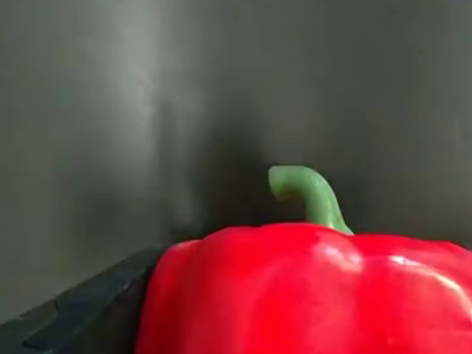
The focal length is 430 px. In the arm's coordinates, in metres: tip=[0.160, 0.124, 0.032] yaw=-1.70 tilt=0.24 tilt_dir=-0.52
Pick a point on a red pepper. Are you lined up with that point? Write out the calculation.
Red pepper: at (331, 323)
Spot straight below the gripper: (326, 271)
Offset right in the image ≈ -0.007 m
Offset up in the image ≈ 0.004 m
Image right, in the arm's axes = (cos(yaw), sin(yaw)) = (cos(-1.70), sin(-1.70)) = (-0.129, -0.992)
Image up, in the arm's axes = (-sin(yaw), cos(yaw)) = (0.992, -0.129)
Move = offset right · image right + offset up · image up = -0.007 · (-0.129, -0.992) + 0.004 · (0.992, -0.129) = (0.005, 0.006) m
Target = tip + move = (0.160, 0.124) + (0.005, 0.006) = (0.165, 0.130) m
Distance to move = √(0.005² + 0.006²) = 0.008 m
Lined up (within 0.02 m)? 0.008 < 0.02, so yes
